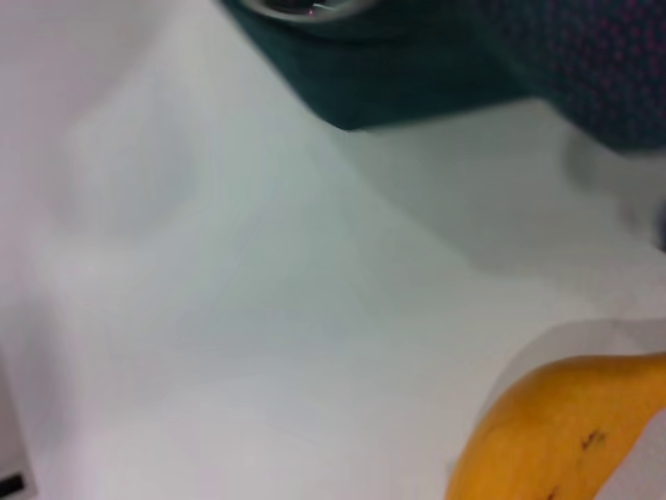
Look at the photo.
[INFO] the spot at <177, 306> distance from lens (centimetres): 24.4
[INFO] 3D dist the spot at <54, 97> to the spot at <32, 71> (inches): 0.5
